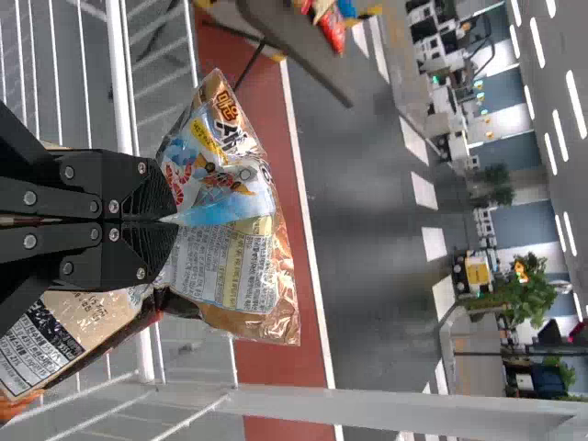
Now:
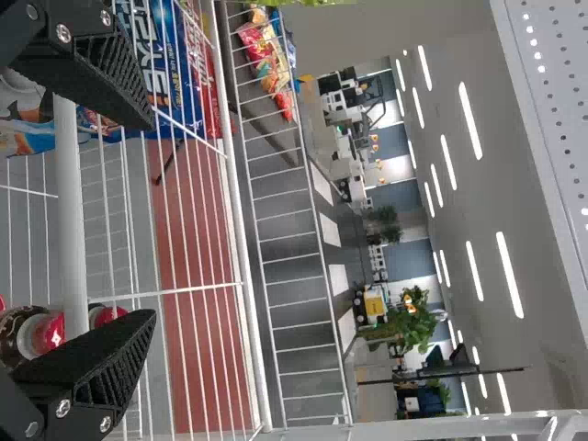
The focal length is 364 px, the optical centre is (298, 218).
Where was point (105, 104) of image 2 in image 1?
moved
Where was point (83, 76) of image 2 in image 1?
on the gripper
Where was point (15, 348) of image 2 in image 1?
out of view
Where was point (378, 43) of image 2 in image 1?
out of view
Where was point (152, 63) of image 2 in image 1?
out of view
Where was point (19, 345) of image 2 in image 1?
out of view
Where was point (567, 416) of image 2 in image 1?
out of view
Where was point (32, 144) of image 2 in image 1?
out of view
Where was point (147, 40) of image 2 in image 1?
out of view
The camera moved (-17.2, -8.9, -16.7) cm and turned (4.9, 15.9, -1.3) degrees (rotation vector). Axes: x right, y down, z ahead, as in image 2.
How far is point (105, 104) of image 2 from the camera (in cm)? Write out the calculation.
Same point in image 1: it moved, so can't triangulate
Depth by eye ~ 13.5 cm
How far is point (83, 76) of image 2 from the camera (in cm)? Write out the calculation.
Same point in image 1: it moves with the camera, so can't triangulate
Depth by eye ~ 11.6 cm
